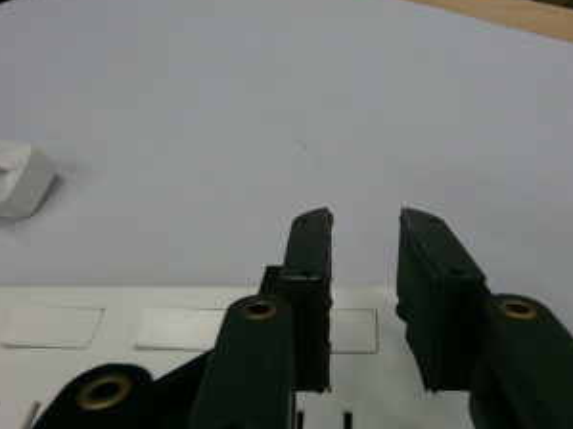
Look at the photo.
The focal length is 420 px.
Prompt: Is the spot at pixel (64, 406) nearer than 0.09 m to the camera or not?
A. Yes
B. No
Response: A.

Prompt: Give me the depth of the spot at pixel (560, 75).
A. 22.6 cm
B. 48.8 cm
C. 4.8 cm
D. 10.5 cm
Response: A.

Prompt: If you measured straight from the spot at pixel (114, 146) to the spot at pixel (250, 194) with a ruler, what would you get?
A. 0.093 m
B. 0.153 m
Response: A.

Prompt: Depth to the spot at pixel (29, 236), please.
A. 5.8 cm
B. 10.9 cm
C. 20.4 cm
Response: C.

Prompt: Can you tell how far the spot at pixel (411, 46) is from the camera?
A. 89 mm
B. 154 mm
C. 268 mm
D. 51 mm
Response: C.

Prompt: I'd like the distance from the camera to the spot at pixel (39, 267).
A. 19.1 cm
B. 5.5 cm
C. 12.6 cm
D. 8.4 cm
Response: A.

